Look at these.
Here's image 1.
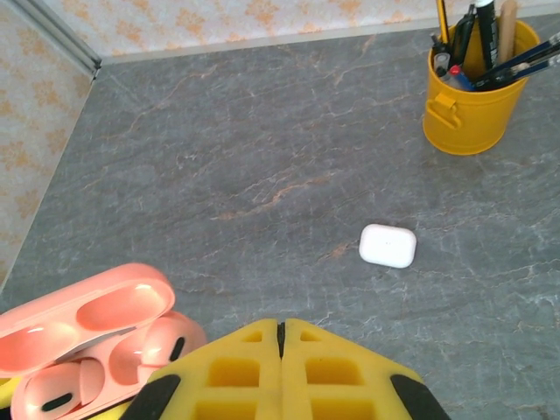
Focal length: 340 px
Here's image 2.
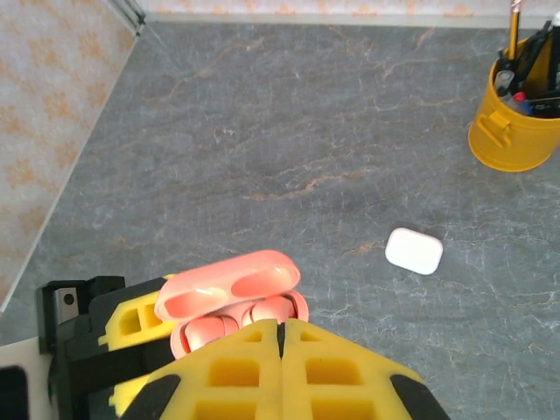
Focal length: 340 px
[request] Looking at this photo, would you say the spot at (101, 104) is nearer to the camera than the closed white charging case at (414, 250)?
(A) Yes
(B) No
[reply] B
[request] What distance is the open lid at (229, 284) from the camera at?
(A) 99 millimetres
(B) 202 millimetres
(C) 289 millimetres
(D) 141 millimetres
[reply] D
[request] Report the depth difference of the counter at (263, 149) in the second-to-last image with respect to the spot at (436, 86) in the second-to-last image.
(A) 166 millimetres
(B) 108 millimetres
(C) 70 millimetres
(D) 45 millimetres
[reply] A
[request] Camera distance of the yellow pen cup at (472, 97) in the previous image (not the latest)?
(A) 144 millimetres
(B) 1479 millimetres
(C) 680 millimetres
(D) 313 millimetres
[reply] D
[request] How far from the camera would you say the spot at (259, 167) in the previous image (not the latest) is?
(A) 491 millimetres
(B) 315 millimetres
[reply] A
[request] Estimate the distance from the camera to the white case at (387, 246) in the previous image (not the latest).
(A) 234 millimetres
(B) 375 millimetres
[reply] B
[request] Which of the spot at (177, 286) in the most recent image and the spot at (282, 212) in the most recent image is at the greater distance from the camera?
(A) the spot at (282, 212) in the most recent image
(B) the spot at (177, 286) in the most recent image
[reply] A
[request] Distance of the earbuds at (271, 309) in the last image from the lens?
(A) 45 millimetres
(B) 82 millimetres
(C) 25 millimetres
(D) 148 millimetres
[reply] D
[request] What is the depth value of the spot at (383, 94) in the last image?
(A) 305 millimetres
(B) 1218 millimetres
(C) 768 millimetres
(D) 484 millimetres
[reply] D
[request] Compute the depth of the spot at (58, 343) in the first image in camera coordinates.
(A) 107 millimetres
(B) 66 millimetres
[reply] A
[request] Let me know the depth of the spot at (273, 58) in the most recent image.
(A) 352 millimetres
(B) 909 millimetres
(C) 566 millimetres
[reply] C
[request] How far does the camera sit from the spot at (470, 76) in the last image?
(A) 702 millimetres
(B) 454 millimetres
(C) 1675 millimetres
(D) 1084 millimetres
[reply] B
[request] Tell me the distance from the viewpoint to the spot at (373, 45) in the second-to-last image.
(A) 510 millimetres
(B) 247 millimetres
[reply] A
